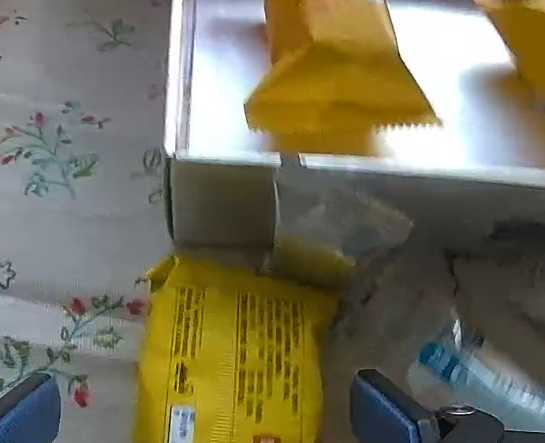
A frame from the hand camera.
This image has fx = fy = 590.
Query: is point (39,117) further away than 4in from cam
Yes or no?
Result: yes
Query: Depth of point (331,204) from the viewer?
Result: ~15.0cm
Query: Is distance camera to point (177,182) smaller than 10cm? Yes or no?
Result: no
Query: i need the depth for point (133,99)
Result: ~22.3cm
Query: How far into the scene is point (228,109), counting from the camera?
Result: ~22.5cm
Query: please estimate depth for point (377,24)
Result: ~20.4cm
